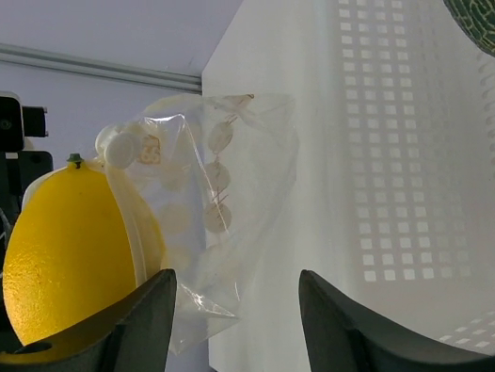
**Going by the photo, to move the white perforated basket at (434, 132) to where the yellow lemon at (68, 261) is, would you go right or left?**
left

**The white perforated basket at (434, 132) is fixed in place. Closer to the camera or farther from it: which way does the yellow lemon have to go to reach it?**
farther

